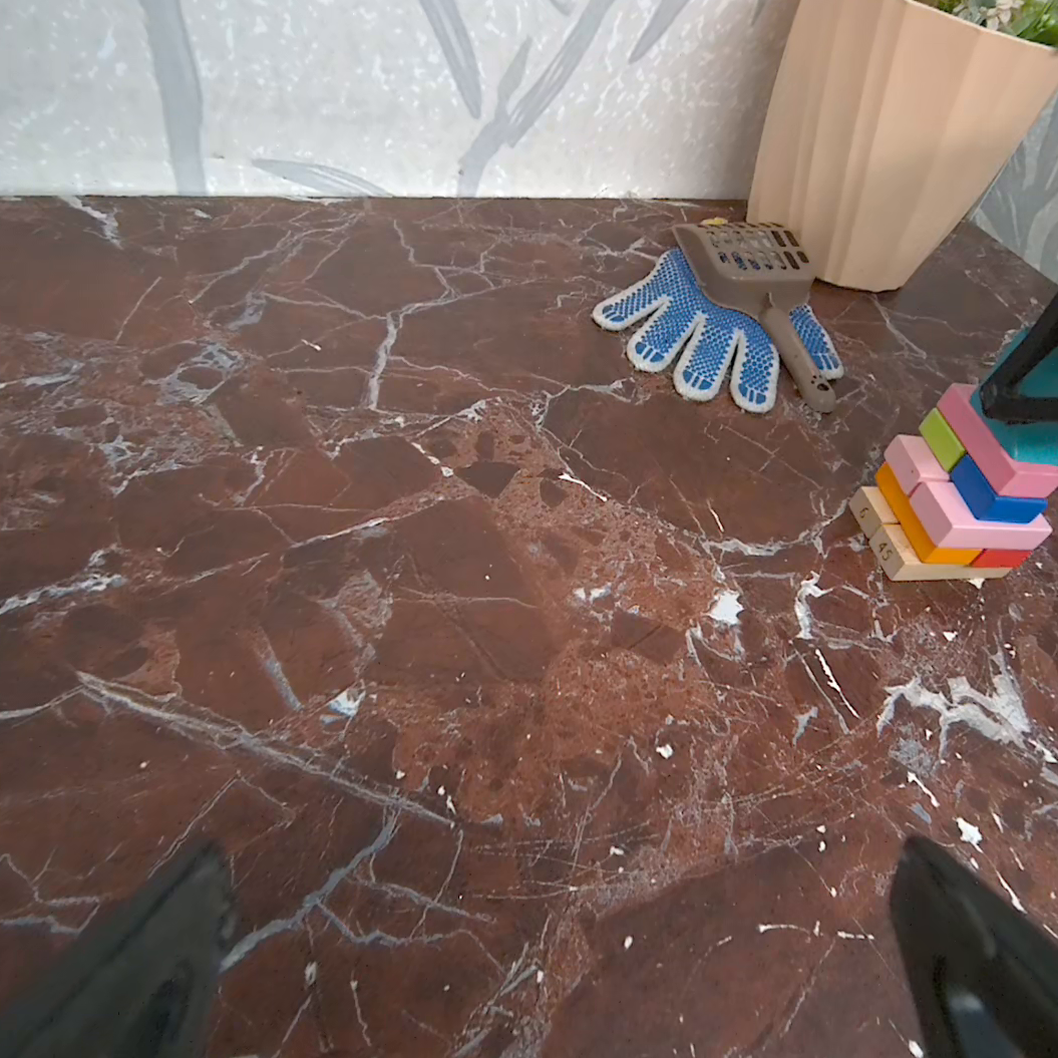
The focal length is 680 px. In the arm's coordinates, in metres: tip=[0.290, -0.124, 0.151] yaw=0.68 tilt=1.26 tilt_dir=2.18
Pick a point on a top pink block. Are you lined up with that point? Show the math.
Top pink block: at (1014, 477)
Where the gripper would land, going straight down: (454, 1056)
Gap right in the picture ≈ 0.232 m
Gap up in the picture ≈ 0.190 m
Picture right, in the arm's axes = (cos(yaw), sin(yaw)) = (cos(0.68), sin(0.68)) = (0.778, 0.629)
Picture up, in the arm's axes = (-sin(yaw), cos(yaw)) = (-0.629, 0.778)
Move = gap right * picture right + gap up * picture up = 0.232 * (0.778, 0.629) + 0.190 * (-0.629, 0.778) = (0.061, 0.294) m
Target = tip + move = (0.290, -0.124) + (0.061, 0.294) = (0.351, 0.170) m
Length of the move = sqrt(0.061^2 + 0.294^2) = 0.300 m
Lined up (within 0.02 m)? 0.300 >= 0.02, so no
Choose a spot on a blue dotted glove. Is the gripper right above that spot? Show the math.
Blue dotted glove: at (719, 339)
Where the gripper would land, going straight down: (454, 1056)
Gap right in the picture ≈ 0.143 m
Gap up in the picture ≈ 0.359 m
Picture right, in the arm's axes = (cos(yaw), sin(yaw)) = (cos(0.68), sin(0.68)) = (0.778, 0.629)
Picture up, in the arm's axes = (-sin(yaw), cos(yaw)) = (-0.629, 0.778)
Move = gap right * picture right + gap up * picture up = 0.143 * (0.778, 0.629) + 0.359 * (-0.629, 0.778) = (-0.115, 0.369) m
Target = tip + move = (0.290, -0.124) + (-0.115, 0.369) = (0.175, 0.245) m
Length of the move = sqrt((-0.115)^2 + 0.369^2) = 0.387 m
Lined up (within 0.02 m)? 0.387 >= 0.02, so no
